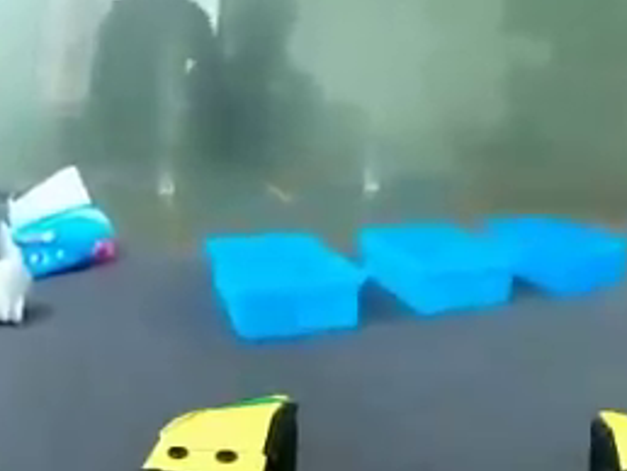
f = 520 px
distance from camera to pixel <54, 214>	56.7 cm
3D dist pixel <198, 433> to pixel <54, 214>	55.8 cm
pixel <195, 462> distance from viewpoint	8.7 cm
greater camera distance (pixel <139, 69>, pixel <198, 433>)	Pixel <139, 69>
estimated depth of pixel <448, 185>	78.8 cm
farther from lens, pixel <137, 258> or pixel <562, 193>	Pixel <562, 193>
